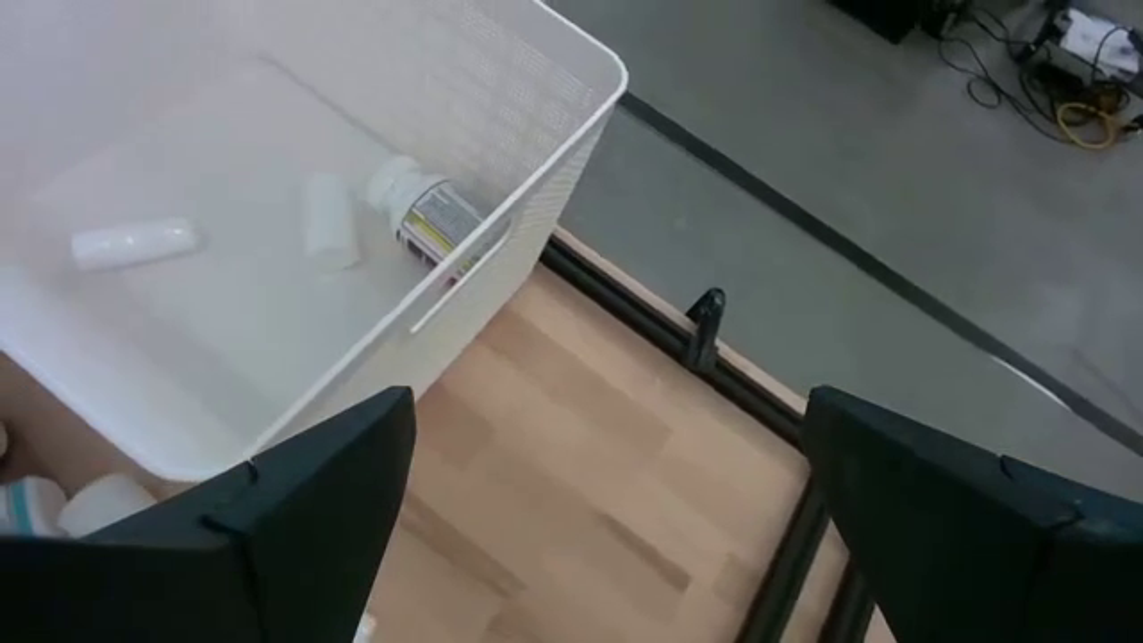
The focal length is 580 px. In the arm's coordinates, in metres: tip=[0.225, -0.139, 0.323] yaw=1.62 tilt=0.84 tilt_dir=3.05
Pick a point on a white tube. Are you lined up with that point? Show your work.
White tube: pixel (331, 231)
Going straight down, the gripper lands at: (510, 563)
Error right in the image ≈ -0.154 m
Error up in the image ≈ 0.235 m
Image right, in the arm's axes = (cos(yaw), sin(yaw)) = (cos(1.62), sin(1.62)) = (-0.049, 0.999)
Image up, in the arm's axes = (-sin(yaw), cos(yaw)) = (-0.999, -0.049)
Move = error right · image right + error up · image up = -0.154 · (-0.049, 0.999) + 0.235 · (-0.999, -0.049) = (-0.227, -0.165) m
Target = tip + move = (0.225, -0.139) + (-0.227, -0.165) = (-0.002, -0.304) m
Distance to move = √((-0.227)² + (-0.165)²) = 0.281 m
Lined up (within 0.02 m)? 0.281 ≥ 0.02, so no
